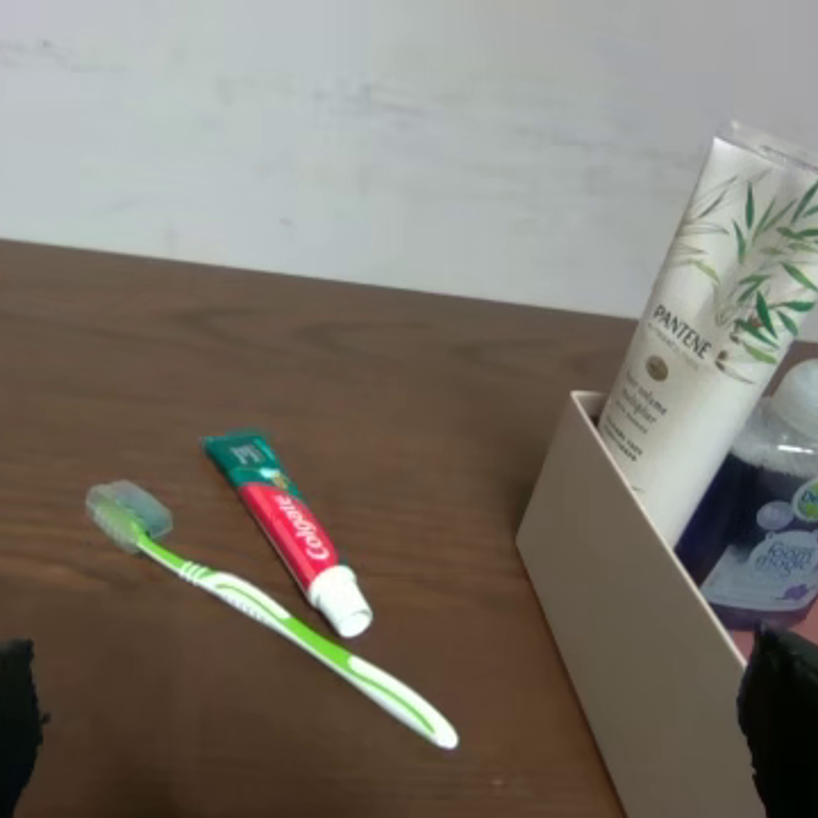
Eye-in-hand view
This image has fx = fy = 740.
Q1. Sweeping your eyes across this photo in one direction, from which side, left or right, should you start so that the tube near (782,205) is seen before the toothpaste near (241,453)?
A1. Right.

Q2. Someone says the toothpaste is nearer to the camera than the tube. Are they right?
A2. No.

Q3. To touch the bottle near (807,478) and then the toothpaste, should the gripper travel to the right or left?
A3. Left.

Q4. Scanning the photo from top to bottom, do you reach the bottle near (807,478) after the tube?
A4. Yes.

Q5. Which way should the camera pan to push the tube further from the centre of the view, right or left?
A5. Left.

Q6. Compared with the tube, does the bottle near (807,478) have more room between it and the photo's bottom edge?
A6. No.

